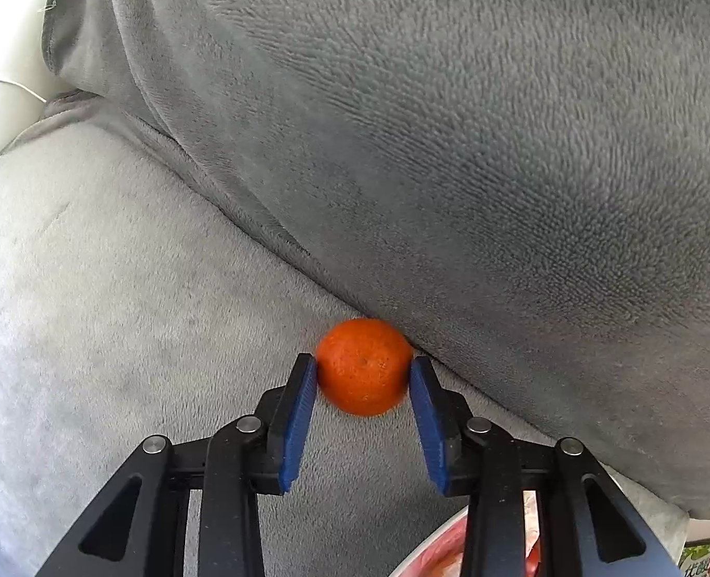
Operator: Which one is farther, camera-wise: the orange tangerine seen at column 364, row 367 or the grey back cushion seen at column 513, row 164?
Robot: The orange tangerine lies farther out.
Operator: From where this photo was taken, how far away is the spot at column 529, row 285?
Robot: Somewhere near 76 millimetres.
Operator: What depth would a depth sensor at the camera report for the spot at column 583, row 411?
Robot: Its depth is about 125 millimetres.
